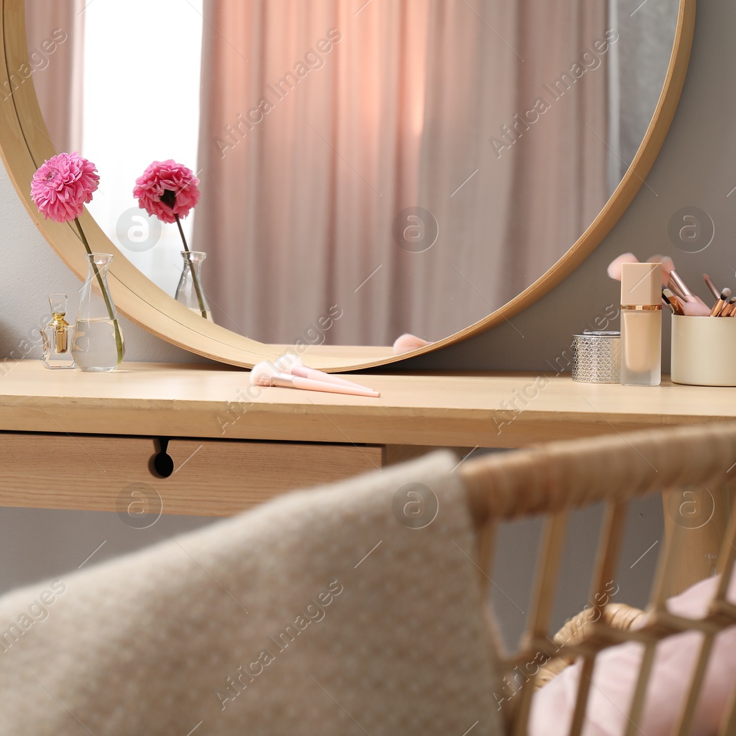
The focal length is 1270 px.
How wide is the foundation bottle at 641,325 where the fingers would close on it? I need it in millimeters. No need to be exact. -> 35 millimeters
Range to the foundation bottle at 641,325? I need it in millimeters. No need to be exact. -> That's 1203 millimeters.
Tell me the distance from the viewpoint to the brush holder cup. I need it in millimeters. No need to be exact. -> Its depth is about 1188 millimeters.
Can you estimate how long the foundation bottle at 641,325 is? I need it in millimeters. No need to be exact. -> Around 115 millimeters, longest side.
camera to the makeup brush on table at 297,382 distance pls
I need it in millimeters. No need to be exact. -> Approximately 1200 millimeters.
